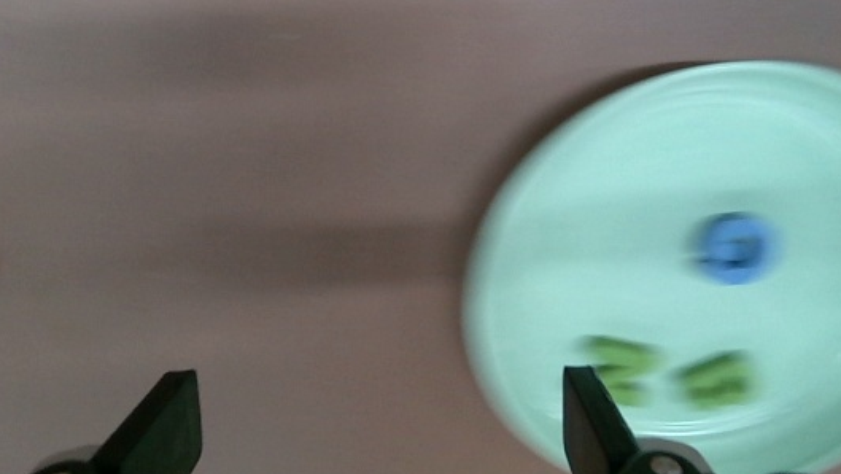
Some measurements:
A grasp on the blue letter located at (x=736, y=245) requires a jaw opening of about 32 mm.
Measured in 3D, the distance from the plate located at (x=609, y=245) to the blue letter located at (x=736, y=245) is 54 mm.
